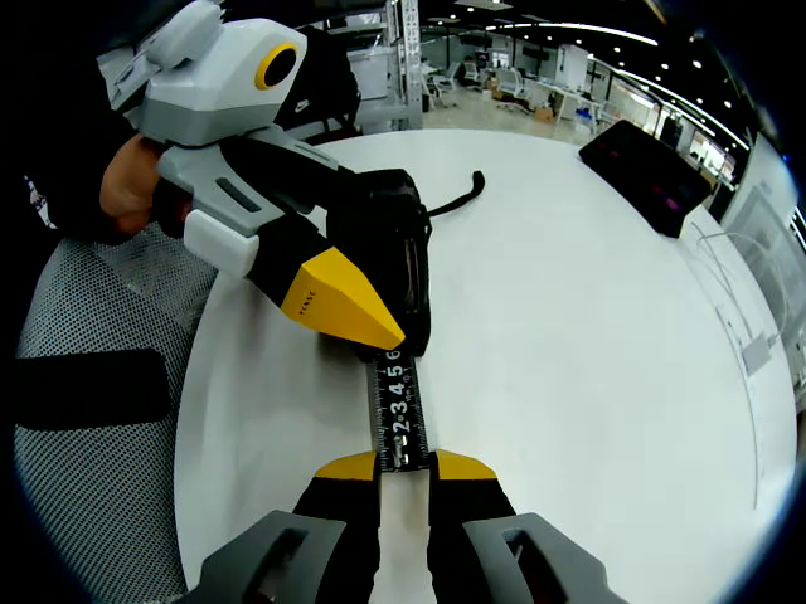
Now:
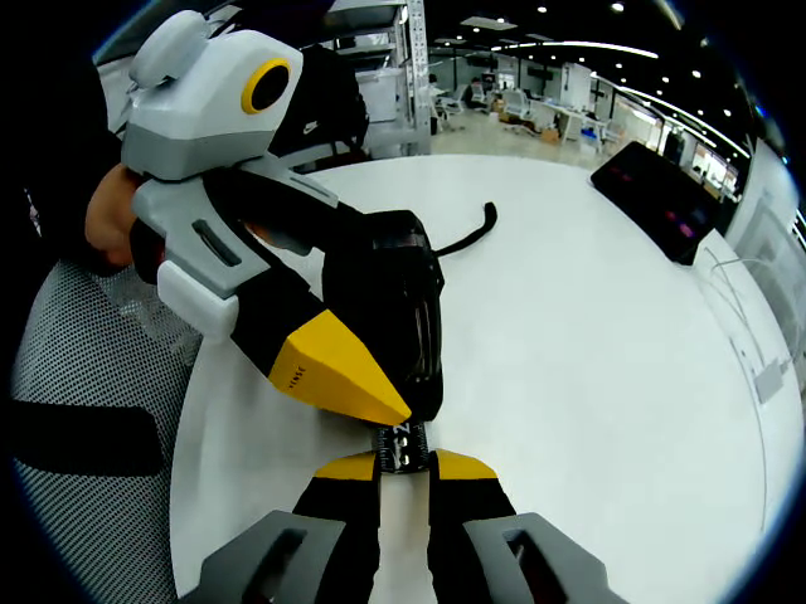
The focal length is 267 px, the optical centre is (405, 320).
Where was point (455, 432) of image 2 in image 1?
[446, 375]
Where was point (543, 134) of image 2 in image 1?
[537, 112]
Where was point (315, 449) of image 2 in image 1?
[314, 396]
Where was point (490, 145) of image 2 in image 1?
[483, 122]
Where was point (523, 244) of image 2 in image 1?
[509, 210]
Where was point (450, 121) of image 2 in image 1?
[442, 98]
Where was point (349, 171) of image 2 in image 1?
[342, 144]
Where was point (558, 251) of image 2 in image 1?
[544, 216]
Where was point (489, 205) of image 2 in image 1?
[477, 173]
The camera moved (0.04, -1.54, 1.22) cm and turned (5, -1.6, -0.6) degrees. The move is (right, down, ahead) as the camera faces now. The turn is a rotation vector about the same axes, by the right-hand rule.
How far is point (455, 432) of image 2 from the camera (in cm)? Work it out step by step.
Same point in image 1: (446, 375)
Lens distortion: too large to triangulate
Depth by eye: about 13.1 cm
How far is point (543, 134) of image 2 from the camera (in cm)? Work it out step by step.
Same point in image 1: (537, 112)
Lens distortion: too large to triangulate
Depth by eye: about 257.8 cm
